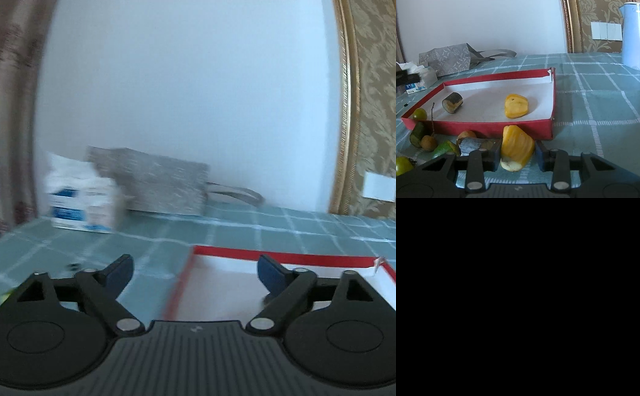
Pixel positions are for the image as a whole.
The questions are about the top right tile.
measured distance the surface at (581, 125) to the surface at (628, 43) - 15.4 in
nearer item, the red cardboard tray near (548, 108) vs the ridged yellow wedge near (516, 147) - the ridged yellow wedge
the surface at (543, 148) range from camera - 4.3 in
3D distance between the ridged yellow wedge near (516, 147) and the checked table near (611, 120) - 6.3 in
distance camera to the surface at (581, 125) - 7.8 in
